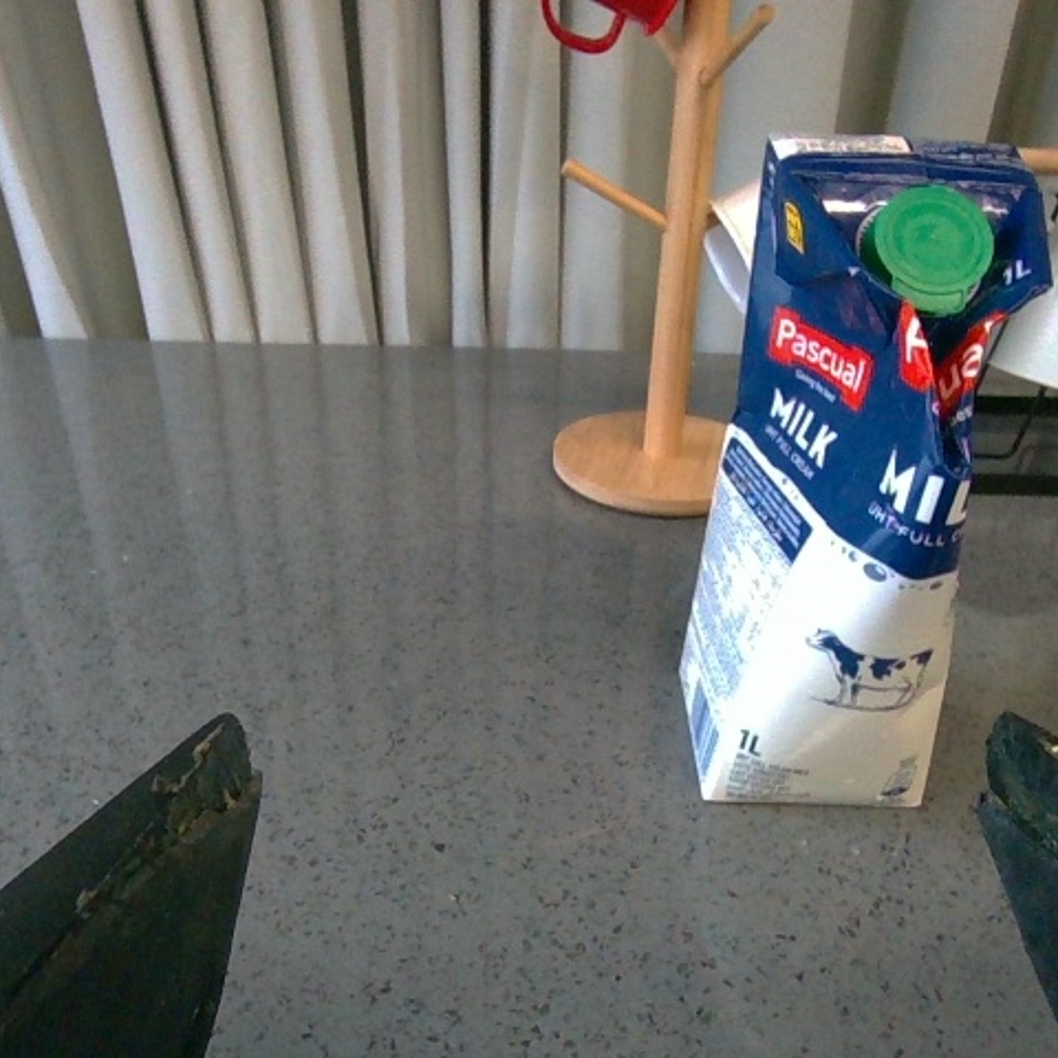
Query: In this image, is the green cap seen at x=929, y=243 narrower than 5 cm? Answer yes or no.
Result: yes
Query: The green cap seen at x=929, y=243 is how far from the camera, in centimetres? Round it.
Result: 22
